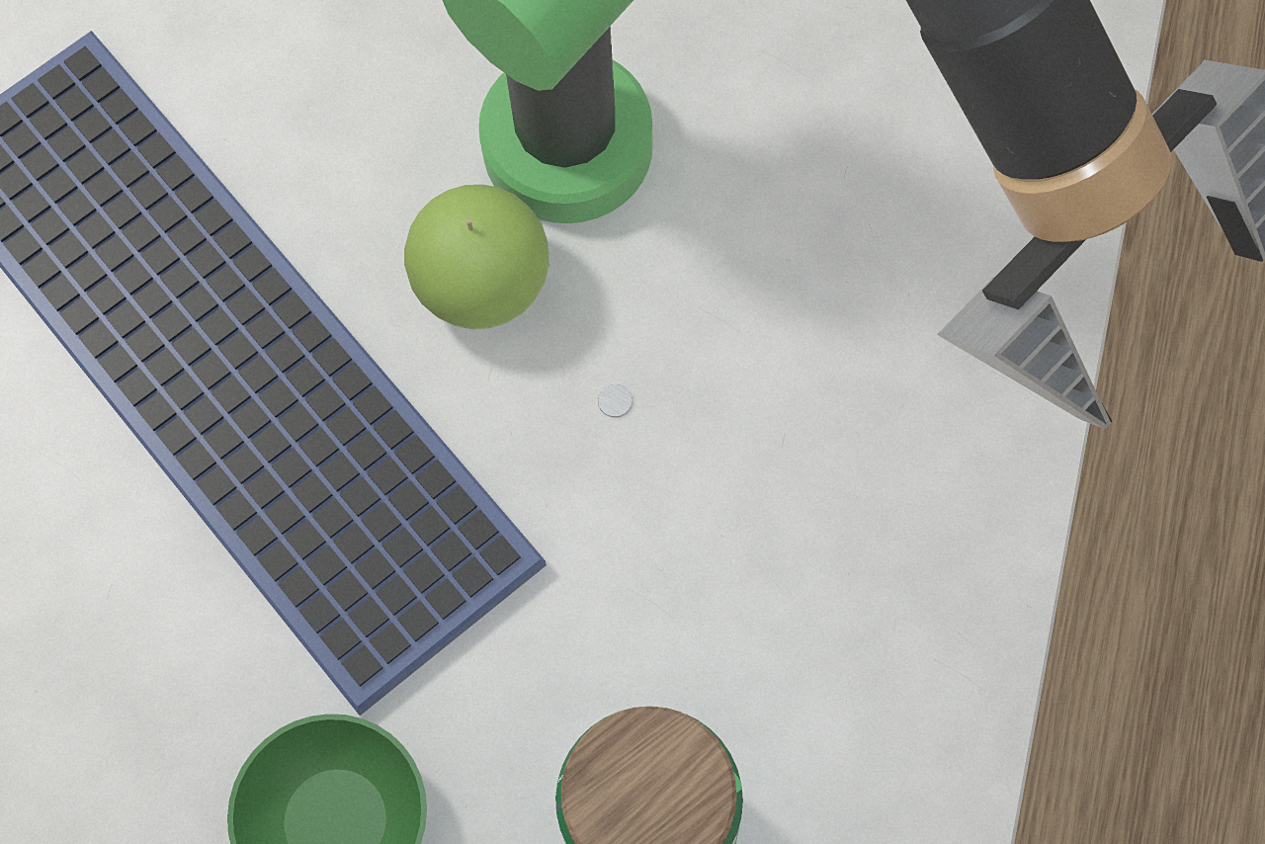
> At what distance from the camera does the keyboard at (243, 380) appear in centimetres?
The keyboard at (243, 380) sits about 115.7 centimeters away.
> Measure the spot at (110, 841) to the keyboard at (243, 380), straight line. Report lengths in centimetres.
Roughly 26.2 centimeters.
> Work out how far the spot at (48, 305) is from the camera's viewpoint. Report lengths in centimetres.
Maybe 117.4 centimeters.
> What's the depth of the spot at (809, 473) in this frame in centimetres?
I'd say 114.7 centimeters.
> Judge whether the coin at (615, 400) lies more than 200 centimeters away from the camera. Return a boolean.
false
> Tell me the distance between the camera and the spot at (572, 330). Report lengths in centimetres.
It's 117.8 centimeters away.
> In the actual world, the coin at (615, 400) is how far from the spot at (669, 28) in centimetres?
Roughly 24.3 centimeters.
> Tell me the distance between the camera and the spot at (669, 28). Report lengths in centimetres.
Close to 124.3 centimeters.
